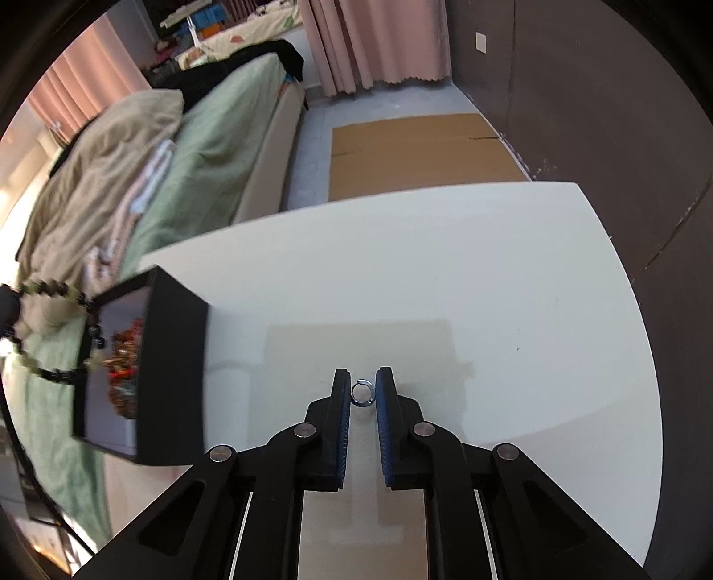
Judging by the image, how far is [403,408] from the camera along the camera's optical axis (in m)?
0.094

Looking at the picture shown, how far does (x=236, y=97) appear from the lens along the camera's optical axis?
0.484 meters

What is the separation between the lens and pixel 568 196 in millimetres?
156

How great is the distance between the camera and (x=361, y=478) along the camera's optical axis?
0.393ft

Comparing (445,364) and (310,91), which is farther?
(310,91)

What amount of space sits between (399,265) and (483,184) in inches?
3.81

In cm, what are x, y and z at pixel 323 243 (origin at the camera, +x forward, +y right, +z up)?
(18.4, -2.5, 4.3)

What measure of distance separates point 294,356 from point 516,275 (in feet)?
0.462

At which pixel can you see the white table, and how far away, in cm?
(446,276), 15.5 cm

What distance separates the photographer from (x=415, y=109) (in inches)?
39.91

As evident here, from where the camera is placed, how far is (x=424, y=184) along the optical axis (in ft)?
2.578

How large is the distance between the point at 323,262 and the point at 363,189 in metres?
0.734

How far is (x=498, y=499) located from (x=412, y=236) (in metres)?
0.153

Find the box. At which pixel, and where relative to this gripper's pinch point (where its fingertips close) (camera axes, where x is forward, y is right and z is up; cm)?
(178, 370), offset (1.0, -11.3, -0.2)

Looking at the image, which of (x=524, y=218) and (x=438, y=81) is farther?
(x=438, y=81)

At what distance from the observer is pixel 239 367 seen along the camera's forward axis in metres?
0.159

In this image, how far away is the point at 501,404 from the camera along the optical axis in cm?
12.0

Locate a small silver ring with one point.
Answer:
(361, 394)

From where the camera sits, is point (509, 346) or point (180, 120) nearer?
point (509, 346)

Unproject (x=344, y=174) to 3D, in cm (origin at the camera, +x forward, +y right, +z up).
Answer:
(87.9, -5.5, 46.3)
